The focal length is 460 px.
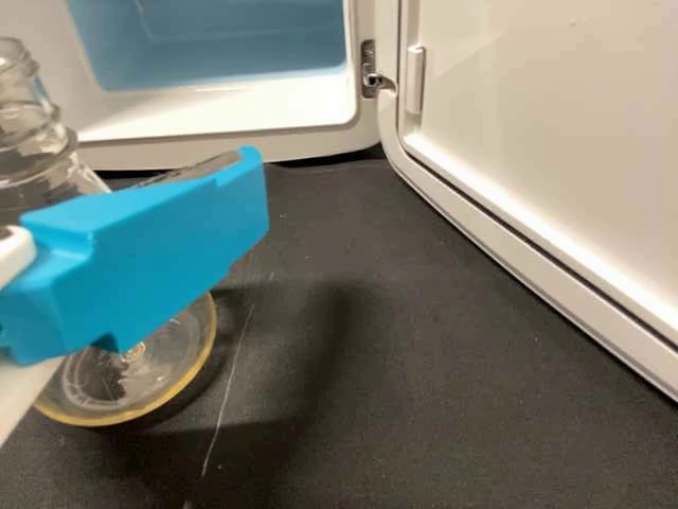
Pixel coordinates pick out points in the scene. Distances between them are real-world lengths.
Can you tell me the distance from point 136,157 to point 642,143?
306mm

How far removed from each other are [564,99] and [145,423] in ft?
0.69

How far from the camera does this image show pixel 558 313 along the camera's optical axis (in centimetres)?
21.7

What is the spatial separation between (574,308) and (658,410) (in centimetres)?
4.7

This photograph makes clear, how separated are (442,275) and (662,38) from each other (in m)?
0.14

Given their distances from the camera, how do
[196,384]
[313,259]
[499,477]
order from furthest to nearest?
[313,259] → [196,384] → [499,477]

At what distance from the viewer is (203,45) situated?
0.47 metres

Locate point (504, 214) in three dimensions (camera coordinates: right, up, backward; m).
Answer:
(0.080, 0.019, -0.219)

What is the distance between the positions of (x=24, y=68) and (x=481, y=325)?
0.20 metres

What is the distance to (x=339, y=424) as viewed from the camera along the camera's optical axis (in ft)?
0.60

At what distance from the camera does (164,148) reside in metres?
0.33

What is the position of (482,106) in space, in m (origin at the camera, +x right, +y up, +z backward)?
(0.069, 0.069, -0.216)

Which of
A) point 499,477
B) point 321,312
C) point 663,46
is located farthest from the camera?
point 321,312

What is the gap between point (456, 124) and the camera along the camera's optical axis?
9.40 inches

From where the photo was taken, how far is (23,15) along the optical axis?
301 millimetres

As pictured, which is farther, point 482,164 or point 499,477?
point 482,164

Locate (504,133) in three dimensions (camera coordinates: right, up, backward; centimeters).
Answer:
(7.6, 5.5, -20.8)

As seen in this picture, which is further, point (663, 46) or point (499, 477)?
point (499, 477)

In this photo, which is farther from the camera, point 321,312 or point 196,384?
point 321,312

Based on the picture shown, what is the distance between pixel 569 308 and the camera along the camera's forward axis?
0.20 metres

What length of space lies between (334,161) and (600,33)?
203mm

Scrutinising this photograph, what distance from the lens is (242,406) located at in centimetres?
19.4

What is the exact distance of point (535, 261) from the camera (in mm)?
211
